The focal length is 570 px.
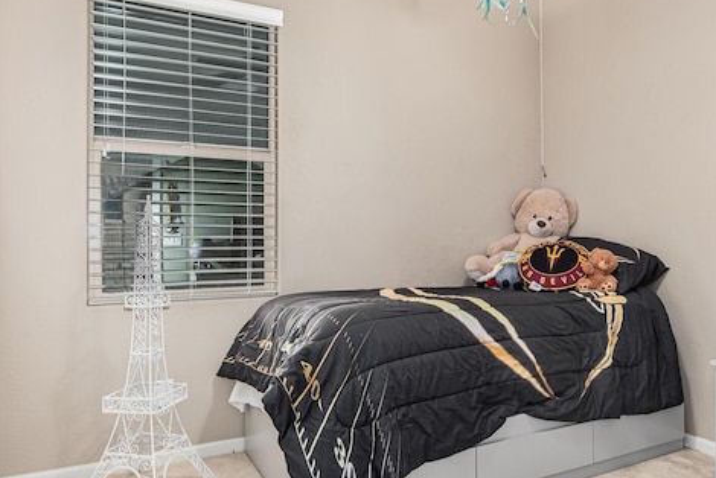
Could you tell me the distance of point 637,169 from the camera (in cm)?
296

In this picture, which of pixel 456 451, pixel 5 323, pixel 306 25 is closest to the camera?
pixel 456 451

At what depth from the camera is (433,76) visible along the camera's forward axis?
331 centimetres

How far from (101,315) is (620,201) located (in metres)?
2.70

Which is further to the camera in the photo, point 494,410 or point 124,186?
point 124,186

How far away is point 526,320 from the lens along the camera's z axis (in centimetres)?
231

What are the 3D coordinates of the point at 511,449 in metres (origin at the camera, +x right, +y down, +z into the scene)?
(0.59, 0.82, 2.17)

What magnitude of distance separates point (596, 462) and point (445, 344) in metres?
0.94

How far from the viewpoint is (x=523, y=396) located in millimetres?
2184

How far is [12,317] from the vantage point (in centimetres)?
246

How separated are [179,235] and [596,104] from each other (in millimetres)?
2408

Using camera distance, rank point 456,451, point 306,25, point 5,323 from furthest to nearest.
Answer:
point 306,25
point 5,323
point 456,451

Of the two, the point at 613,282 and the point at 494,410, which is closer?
the point at 494,410

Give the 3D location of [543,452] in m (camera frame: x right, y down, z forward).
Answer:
(0.74, 0.86, 2.24)

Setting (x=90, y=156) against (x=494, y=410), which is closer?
(x=494, y=410)

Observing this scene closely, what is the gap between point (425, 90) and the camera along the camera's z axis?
129 inches

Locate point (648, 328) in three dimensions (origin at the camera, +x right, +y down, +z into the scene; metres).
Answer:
(1.34, 0.41, 2.54)

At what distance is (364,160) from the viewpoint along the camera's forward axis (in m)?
3.12

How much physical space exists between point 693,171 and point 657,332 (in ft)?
2.66

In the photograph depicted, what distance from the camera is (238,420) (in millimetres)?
2833

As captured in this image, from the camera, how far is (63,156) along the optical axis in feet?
8.31

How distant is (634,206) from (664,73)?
2.29 ft

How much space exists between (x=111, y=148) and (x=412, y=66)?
166 cm
